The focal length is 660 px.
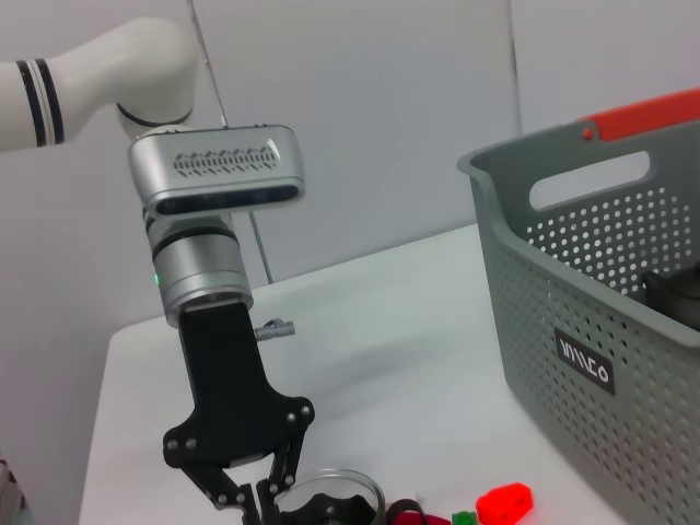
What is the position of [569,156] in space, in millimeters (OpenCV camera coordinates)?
(172, -88, 541)

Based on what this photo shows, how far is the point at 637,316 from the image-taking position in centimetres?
31.4

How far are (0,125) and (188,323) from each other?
184 millimetres

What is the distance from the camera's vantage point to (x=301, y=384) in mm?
650

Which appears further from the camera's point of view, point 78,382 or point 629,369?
point 78,382

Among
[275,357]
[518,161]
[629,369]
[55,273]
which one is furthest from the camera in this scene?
[55,273]

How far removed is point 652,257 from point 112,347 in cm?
62.8

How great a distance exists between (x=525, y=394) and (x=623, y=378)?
0.159 meters

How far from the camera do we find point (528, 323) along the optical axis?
17.90 inches

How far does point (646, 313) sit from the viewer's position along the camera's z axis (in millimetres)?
313

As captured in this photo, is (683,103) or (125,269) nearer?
(683,103)

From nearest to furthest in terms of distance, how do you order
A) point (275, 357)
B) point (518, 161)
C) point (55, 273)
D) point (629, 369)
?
1. point (629, 369)
2. point (518, 161)
3. point (275, 357)
4. point (55, 273)

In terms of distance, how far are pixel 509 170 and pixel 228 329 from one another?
25.4cm

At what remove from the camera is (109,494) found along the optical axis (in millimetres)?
555

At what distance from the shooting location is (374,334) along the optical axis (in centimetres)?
70.8

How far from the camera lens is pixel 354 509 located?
0.422m

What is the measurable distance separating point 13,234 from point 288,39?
412 mm

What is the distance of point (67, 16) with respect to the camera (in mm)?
756

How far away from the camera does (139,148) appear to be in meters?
0.394

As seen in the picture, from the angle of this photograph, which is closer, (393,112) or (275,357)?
(275,357)

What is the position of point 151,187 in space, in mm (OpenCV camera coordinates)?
(-119, -45, 386)

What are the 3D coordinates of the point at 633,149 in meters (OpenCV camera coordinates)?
(0.228, -0.095, 0.552)

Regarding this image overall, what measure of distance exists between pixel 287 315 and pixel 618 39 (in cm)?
47.9
